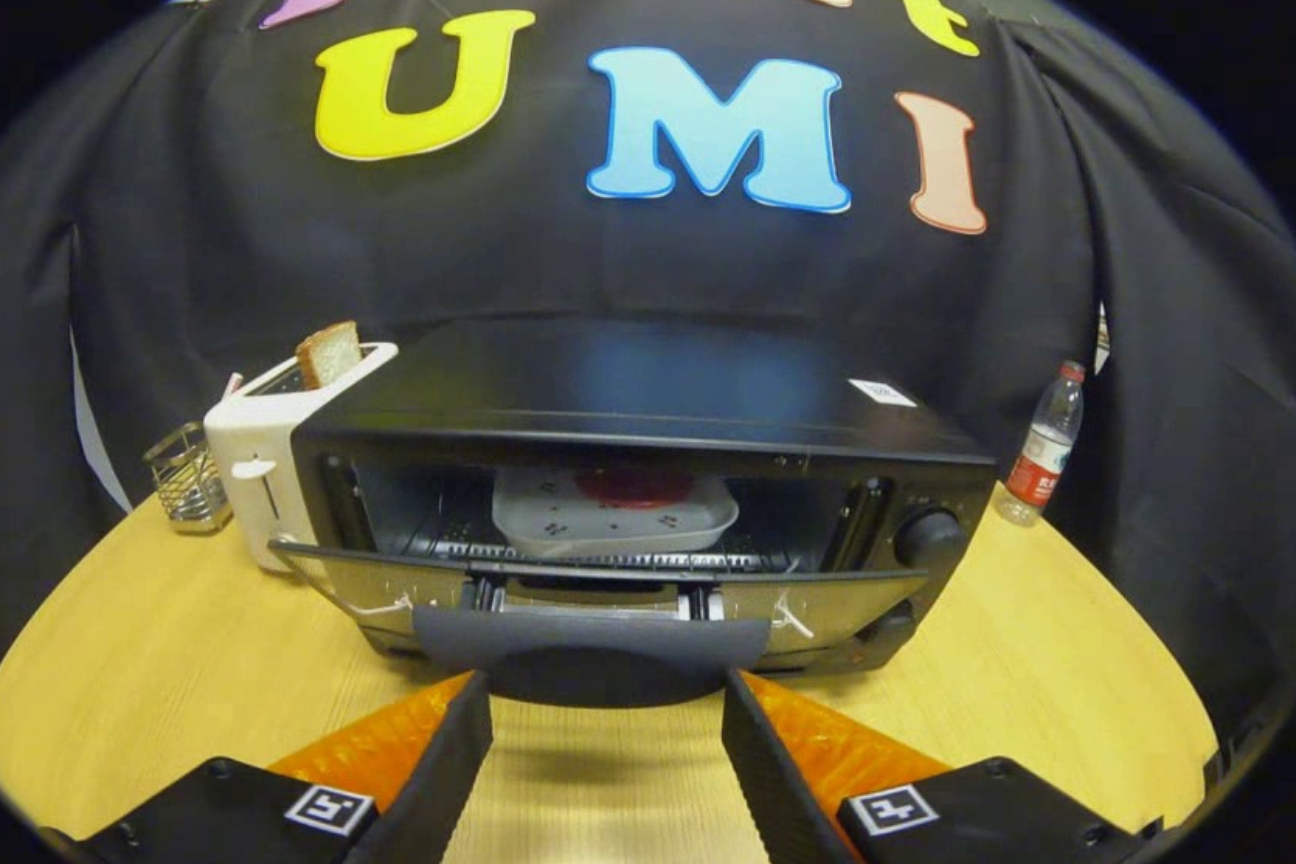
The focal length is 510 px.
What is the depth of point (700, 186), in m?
0.552
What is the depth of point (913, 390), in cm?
72.5
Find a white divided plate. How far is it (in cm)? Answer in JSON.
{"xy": [561, 520], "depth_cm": 28.0}
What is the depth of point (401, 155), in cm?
48.5
